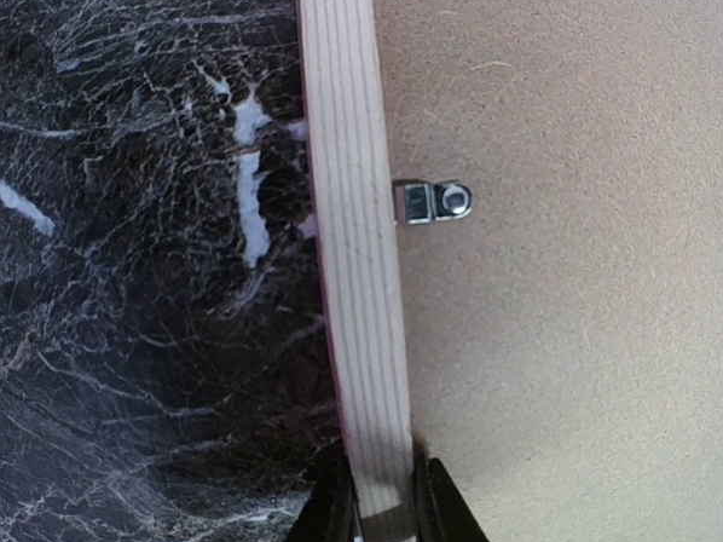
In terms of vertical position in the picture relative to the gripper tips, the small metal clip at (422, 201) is further up.
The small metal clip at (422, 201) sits 3 inches from the gripper's fingertips.
